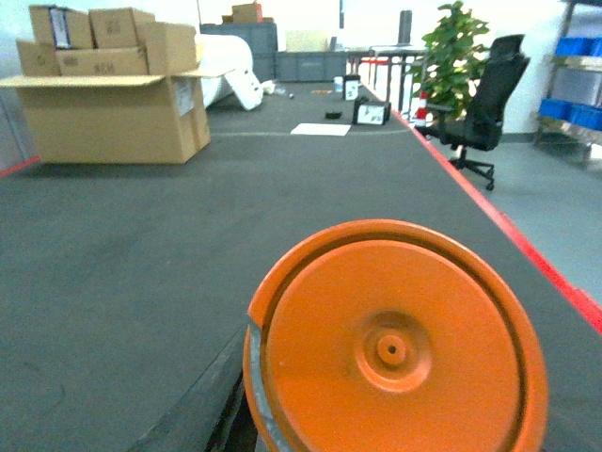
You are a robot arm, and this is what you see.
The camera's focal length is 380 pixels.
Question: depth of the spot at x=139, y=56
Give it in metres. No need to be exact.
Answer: 1.04 metres.

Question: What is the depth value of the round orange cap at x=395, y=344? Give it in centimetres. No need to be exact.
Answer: Estimated at 7 centimetres.

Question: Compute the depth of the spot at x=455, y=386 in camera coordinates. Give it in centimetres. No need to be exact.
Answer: 7 centimetres or so.

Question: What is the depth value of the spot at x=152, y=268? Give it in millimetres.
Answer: About 640 millimetres from the camera.

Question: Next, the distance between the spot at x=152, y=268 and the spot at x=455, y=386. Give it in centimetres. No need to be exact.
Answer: Looks like 64 centimetres.

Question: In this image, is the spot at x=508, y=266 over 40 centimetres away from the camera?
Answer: yep

